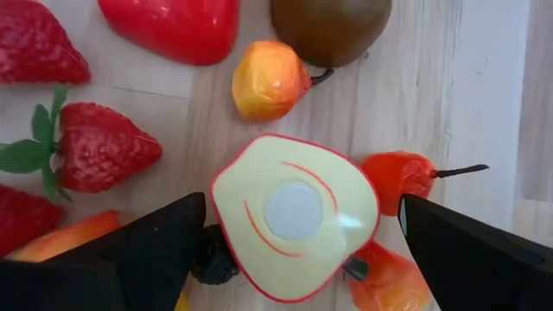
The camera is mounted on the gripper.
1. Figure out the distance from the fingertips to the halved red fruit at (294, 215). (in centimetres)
It's 1.5 centimetres.
